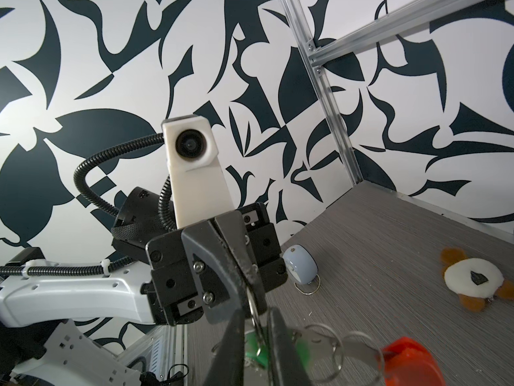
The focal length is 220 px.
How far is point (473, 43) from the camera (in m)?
0.330
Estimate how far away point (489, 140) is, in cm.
38.5
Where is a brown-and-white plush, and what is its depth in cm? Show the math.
Location: (474, 280)
Opposite edges: (459, 297), (491, 263)
Size in the image = √((491 − 459)² + (297 − 263)²) = 47 px
Real size ≈ 7.6 cm
Distance from the camera = focal length × real size / size in the image = 220 × 7.6 / 47 = 35.6 cm
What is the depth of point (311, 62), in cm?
63.7
